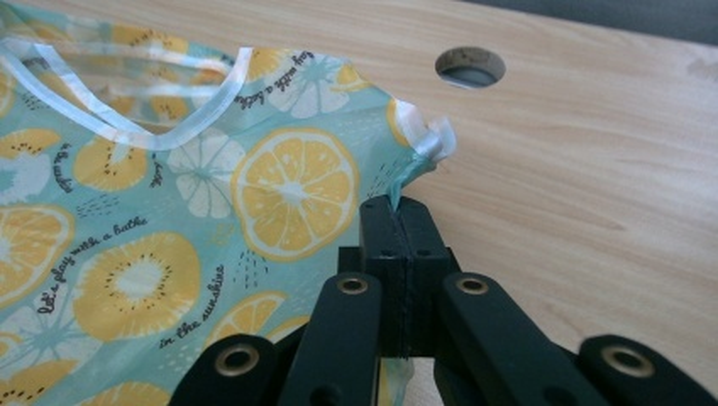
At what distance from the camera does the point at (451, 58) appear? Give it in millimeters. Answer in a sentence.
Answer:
It's roughly 274 millimetres from the lens.
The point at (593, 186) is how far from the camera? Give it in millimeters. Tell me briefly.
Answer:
Close to 199 millimetres.
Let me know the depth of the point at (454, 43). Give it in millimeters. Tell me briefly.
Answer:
284 millimetres from the camera.
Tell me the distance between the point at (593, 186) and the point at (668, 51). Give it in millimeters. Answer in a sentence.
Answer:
I get 146 millimetres.
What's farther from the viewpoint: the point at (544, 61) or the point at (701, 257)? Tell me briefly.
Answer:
The point at (544, 61), by depth.
